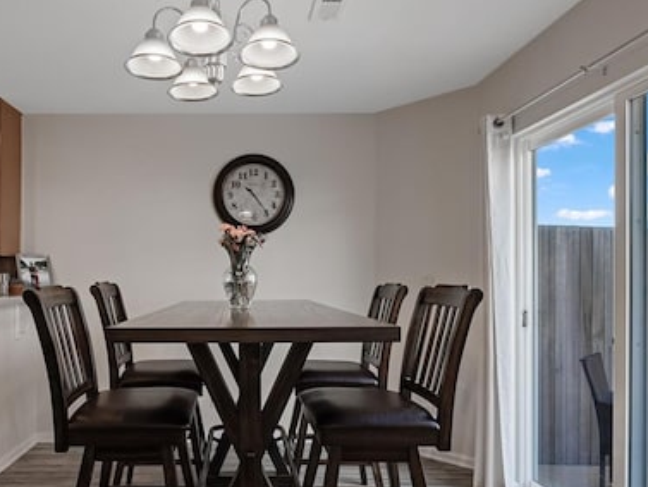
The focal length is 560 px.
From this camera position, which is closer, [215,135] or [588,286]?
[588,286]

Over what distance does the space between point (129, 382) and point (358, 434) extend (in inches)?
49.3

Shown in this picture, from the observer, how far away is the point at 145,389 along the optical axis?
204cm

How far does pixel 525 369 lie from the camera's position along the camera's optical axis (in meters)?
3.20

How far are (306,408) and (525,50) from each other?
2276 mm

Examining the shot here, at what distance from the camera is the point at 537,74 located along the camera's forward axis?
10.1ft

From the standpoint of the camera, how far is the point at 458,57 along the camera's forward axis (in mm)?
3313

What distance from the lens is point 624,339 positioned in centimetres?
245

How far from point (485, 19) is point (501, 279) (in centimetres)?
128

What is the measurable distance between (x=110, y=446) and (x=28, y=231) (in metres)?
2.77

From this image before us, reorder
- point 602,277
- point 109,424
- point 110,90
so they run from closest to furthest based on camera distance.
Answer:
point 109,424
point 602,277
point 110,90

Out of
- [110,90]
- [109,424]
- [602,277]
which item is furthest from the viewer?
[110,90]

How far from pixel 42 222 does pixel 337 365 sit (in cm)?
245

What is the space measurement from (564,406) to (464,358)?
2.47 feet

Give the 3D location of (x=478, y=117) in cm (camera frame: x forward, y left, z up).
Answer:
(374, -93, 77)

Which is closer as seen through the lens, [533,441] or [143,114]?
[533,441]

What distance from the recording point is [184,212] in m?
4.04

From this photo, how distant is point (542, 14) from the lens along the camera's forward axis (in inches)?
112

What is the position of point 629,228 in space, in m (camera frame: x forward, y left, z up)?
(2.48, -1.20, 0.05)

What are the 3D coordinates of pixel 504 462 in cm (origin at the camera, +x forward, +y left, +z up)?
(306, -92, -115)

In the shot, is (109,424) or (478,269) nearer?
(109,424)

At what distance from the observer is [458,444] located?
3.70m

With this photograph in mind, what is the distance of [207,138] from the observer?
4110mm
